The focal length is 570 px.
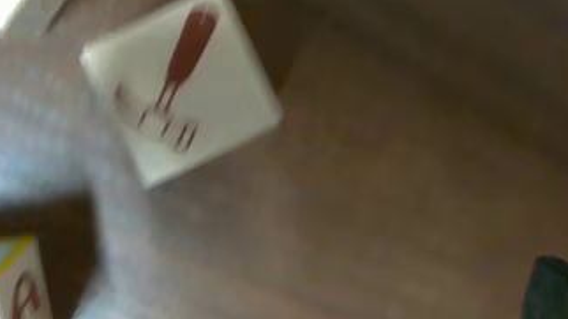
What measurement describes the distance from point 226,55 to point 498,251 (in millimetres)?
92

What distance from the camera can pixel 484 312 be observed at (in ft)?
0.522

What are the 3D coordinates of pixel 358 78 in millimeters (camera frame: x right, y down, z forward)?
(18, -20, 143)

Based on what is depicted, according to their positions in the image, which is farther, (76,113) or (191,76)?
(76,113)

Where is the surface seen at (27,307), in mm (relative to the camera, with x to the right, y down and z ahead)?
(-58, 34, 129)

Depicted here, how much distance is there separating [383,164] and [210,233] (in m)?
0.047

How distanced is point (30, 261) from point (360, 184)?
83 mm

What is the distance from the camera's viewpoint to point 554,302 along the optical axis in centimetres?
9.3

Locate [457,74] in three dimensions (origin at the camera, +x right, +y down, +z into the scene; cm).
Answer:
(4.3, -2.1, 14.6)

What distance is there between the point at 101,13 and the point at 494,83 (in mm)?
99

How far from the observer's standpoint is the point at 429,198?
0.496 ft

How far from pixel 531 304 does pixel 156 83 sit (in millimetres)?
76

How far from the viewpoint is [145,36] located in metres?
0.107

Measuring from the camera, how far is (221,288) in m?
0.149

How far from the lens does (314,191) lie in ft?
0.483

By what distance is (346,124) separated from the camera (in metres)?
0.145

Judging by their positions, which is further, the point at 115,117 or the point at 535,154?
the point at 535,154

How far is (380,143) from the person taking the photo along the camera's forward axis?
14.7 centimetres

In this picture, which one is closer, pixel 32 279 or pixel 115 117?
pixel 115 117

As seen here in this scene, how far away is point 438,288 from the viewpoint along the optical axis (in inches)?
6.15
